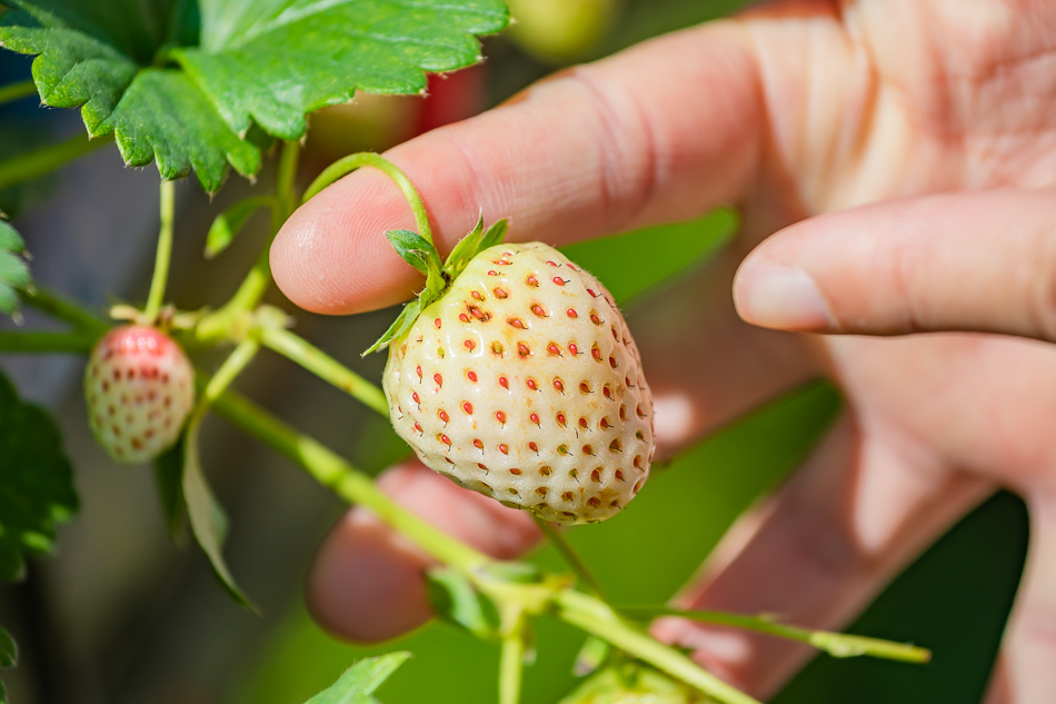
Roughly how far is the strawberry calyx at [435, 269] from the white strawberry at [525, 386] in the actual scene? Measure in centimetres. Use a full sentence.
The estimated distance from the white strawberry at [525, 386] to the strawberry calyx at [435, 269] is 1.6 centimetres.

Roughly how far is the point at [12, 266] from the point at [1013, 99] in the actual scene? Measure in centimetres. Use a full sentence.
The estimated distance from the point at [1013, 99] to the point at [12, 266] is 13.4 centimetres.

Roughly how far is the point at [305, 31] from the point at [429, 423] in the actual scene? Measure in centimetres. Use a full sentence.
The estimated distance from the point at [429, 423] to the point at [305, 31] is 5.1 centimetres.

What is the depth value of the strawberry calyx at [435, 269]? Measure in centimetres. Use a full sentence.
In this image, the depth of the strawberry calyx at [435, 269] is roughly 14.6 centimetres.

Depth check: is the point at [1013, 99] in front of the white strawberry at [525, 386] from the camera's point of view?
nope

